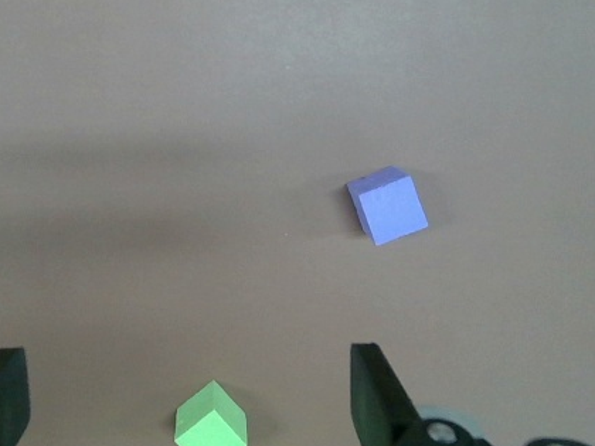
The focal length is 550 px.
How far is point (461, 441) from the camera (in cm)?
10.1
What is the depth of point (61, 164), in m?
0.626
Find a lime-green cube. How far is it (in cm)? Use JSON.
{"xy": [213, 436], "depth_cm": 61.2}
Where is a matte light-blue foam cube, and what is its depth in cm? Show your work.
Pixel: (386, 198)
Opposite edges: (375, 173), (400, 236)
Apparent size = sqrt((400 - 375)^2 + (236 - 173)^2) = 68 px
Real size: about 7.4 cm
Distance = focal length * real size / apparent size = 550 * 7.4 / 68 = 59.9 cm
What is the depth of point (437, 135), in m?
0.616
